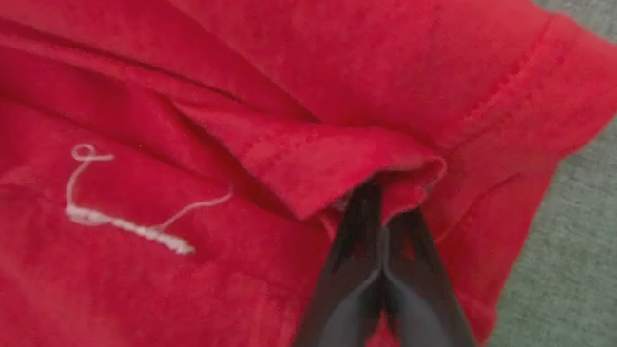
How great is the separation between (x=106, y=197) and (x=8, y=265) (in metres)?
0.024

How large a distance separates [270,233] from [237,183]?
0.53 inches

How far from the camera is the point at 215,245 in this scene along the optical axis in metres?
0.104

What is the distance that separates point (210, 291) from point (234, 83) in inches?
1.72

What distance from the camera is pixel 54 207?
4.27 inches

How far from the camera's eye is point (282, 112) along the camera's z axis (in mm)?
102

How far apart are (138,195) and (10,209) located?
26 mm

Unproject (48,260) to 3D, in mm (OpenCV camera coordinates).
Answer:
(-54, 18, 108)

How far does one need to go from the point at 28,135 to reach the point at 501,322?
111mm

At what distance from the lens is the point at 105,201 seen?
108mm

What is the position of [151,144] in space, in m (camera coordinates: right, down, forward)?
(-0.035, -0.007, 0.111)

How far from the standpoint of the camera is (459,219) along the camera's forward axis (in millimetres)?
99

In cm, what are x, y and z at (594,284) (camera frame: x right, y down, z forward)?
(6.3, 2.5, 9.7)

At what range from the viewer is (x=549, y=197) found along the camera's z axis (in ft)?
0.322

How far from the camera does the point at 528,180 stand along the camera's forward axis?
9.5 cm

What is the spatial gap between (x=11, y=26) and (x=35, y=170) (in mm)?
33

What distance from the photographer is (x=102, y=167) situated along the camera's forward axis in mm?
109

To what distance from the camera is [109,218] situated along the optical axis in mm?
107
